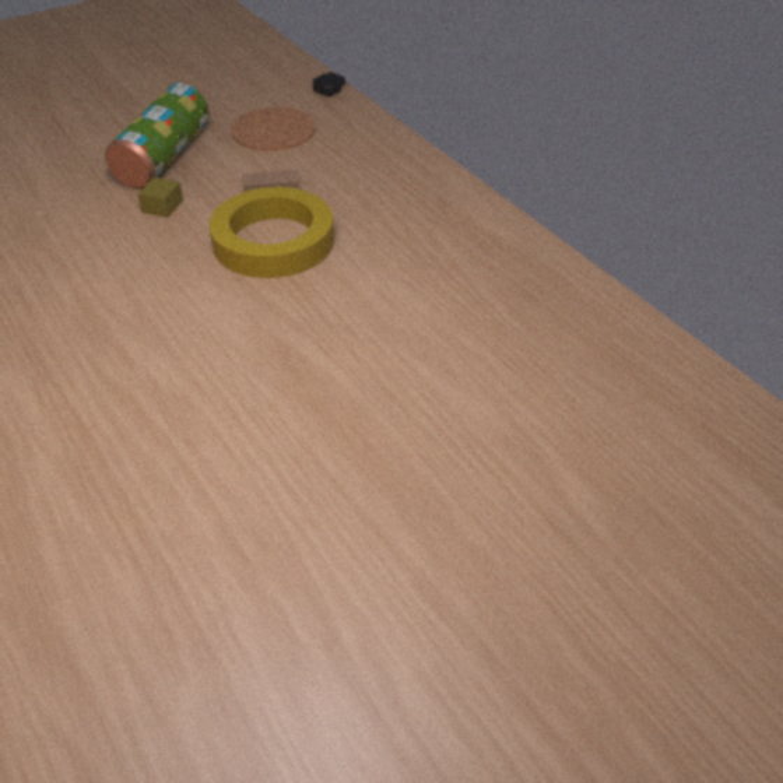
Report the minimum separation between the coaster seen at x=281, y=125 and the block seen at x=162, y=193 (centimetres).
11.4 centimetres
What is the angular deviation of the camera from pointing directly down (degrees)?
47°
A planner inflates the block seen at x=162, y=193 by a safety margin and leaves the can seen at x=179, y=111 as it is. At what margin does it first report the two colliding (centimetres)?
0.6 centimetres
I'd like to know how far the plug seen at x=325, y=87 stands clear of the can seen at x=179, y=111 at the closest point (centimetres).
13.6 centimetres
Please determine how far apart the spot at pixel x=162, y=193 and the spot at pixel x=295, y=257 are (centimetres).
16.7 centimetres
